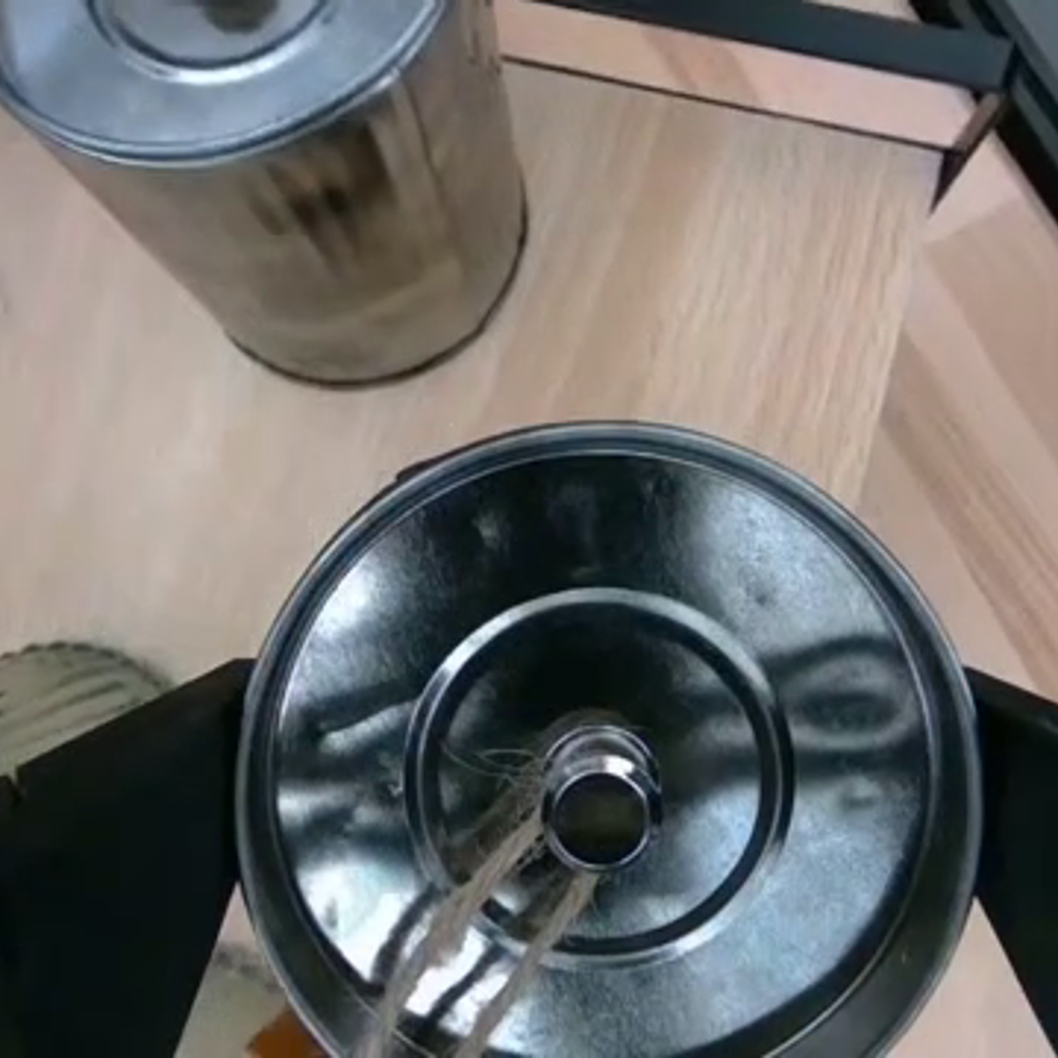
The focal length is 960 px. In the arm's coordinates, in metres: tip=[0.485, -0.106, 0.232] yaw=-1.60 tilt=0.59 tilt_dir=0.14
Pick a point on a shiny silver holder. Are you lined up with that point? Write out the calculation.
Shiny silver holder: at (603, 747)
Where the gripper would land: (593, 704)
Offset right in the picture: about 0.001 m
Offset up in the picture: about -0.005 m
Picture right, in the arm's axes = (cos(yaw), sin(yaw)) = (cos(-1.60), sin(-1.60)) = (-0.029, -1.000)
Picture up, in the arm's axes = (-sin(yaw), cos(yaw)) = (1.000, -0.029)
Move = offset right * picture right + offset up * picture up = 0.001 * (-0.029, -1.000) + (-0.005) * (1.000, -0.029) = (-0.005, -0.001) m
Target = tip + move = (0.485, -0.106) + (-0.005, -0.001) = (0.480, -0.107) m
Distance to move = sqrt((-0.005)^2 + (-0.001)^2) = 0.005 m
Lined up (within 0.02 m)? 0.005 < 0.02, so yes
